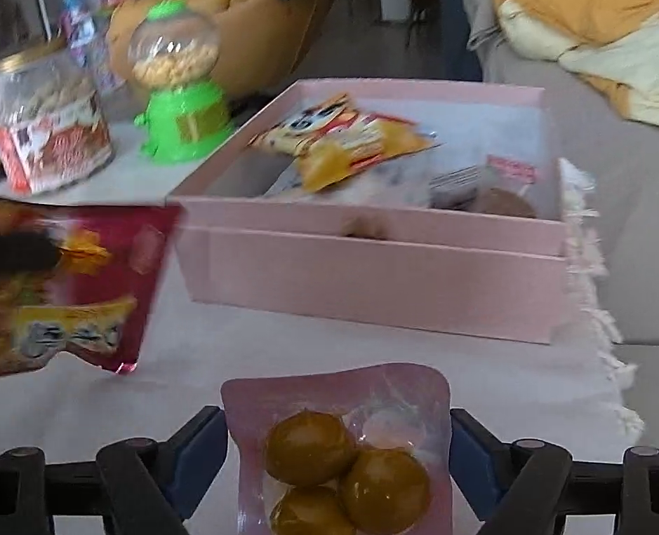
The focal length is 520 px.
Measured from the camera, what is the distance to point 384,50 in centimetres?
285.0

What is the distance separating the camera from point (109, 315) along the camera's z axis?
21.3 centimetres

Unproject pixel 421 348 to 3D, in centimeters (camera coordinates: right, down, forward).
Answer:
(4.4, 3.9, 24.9)

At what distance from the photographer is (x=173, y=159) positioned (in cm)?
47.2

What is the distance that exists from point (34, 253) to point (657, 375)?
39.3 centimetres

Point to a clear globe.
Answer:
(174, 48)

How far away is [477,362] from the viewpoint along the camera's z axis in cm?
23.7

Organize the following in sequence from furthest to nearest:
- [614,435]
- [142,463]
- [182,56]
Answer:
[182,56] > [614,435] > [142,463]

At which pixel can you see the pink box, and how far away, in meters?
[375, 270], 0.245 meters

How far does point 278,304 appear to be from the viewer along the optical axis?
0.917 ft

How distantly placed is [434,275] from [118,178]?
13.78 inches

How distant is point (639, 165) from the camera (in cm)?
54.4

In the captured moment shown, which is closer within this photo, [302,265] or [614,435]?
[614,435]

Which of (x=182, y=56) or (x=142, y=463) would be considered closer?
(x=142, y=463)

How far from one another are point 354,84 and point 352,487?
338mm

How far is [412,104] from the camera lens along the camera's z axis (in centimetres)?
39.0

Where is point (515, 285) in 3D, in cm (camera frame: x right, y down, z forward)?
(8.4, 0.7, 22.6)

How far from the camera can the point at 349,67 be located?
2594mm

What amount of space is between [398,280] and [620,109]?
61.7 centimetres
